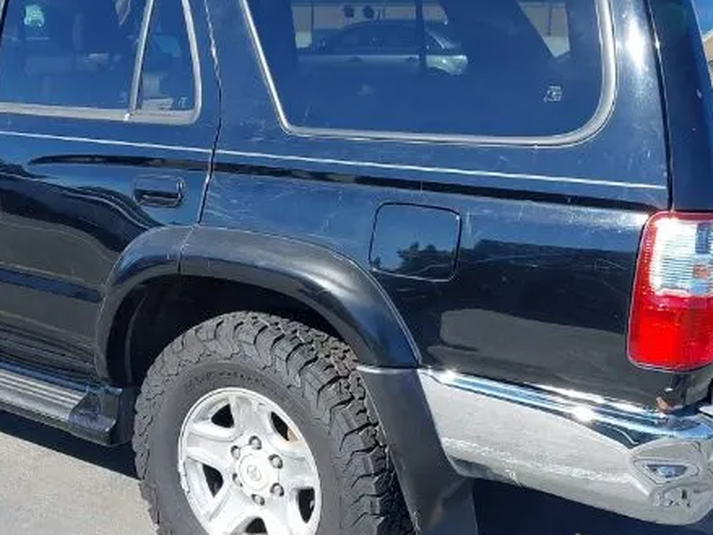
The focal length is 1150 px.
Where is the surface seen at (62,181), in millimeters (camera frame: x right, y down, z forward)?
(-891, -261, 3433)

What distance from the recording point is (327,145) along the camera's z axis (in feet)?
9.71

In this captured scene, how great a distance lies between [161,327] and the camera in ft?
11.4

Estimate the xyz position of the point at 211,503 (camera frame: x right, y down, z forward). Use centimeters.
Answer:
(-42, 68, 327)

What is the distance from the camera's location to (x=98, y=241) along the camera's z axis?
3373 millimetres

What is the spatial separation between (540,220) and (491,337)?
30cm

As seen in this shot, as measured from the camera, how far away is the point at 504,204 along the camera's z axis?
2696mm

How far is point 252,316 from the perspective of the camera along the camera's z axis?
3.16 metres

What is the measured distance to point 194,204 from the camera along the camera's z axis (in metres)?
3.16

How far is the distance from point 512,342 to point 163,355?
3.59ft

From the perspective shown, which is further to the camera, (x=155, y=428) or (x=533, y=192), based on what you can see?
(x=155, y=428)

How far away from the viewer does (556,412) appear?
268 centimetres

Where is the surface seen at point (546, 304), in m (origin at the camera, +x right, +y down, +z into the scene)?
(0.43, 0.09, 2.64)

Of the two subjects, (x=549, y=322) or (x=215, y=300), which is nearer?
(x=549, y=322)

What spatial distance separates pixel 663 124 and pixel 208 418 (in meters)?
1.49

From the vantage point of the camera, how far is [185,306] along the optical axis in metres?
3.48

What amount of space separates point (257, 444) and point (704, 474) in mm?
1192

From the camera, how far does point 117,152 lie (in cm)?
333

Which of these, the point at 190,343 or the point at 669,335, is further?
the point at 190,343

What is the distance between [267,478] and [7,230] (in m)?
1.21

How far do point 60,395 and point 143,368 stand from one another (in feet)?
1.04
